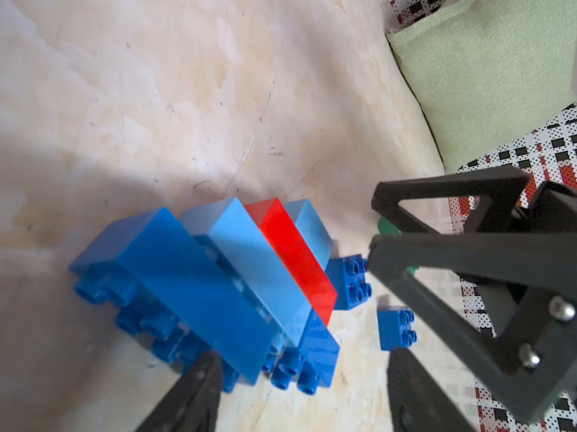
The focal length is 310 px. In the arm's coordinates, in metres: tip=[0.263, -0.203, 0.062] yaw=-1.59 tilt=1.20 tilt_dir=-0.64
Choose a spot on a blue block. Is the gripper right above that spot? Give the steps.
Blue block: pixel (221, 225)
Spot straight below the gripper: (250, 361)
Gap right in the picture ≈ -0.020 m
Gap up in the picture ≈ 0.041 m
Picture right, in the arm's axes = (cos(yaw), sin(yaw)) = (cos(-1.59), sin(-1.59)) = (-0.019, -1.000)
Picture up, in the arm's axes = (-sin(yaw), cos(yaw)) = (1.000, -0.019)
Move = gap right * picture right + gap up * picture up = -0.020 * (-0.019, -1.000) + 0.041 * (1.000, -0.019) = (0.041, 0.019) m
Target = tip + move = (0.263, -0.203) + (0.041, 0.019) = (0.304, -0.184) m
Distance to move = sqrt(0.041^2 + 0.019^2) = 0.045 m
Lined up (within 0.02 m)? 0.045 >= 0.02, so no
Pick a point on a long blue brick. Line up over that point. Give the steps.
Long blue brick: pixel (300, 208)
Spot straight below the gripper: (250, 361)
Gap right in the picture ≈ 0.030 m
Gap up in the picture ≈ 0.061 m
Picture right, in the arm's axes = (cos(yaw), sin(yaw)) = (cos(-1.59), sin(-1.59)) = (-0.019, -1.000)
Picture up, in the arm's axes = (-sin(yaw), cos(yaw)) = (1.000, -0.019)
Move = gap right * picture right + gap up * picture up = 0.030 * (-0.019, -1.000) + 0.061 * (1.000, -0.019) = (0.060, -0.031) m
Target = tip + move = (0.263, -0.203) + (0.060, -0.031) = (0.323, -0.234) m
Distance to move = sqrt(0.060^2 + (-0.031)^2) = 0.068 m
Lined up before the move (within 0.02 m)? 0.068 >= 0.02, so no
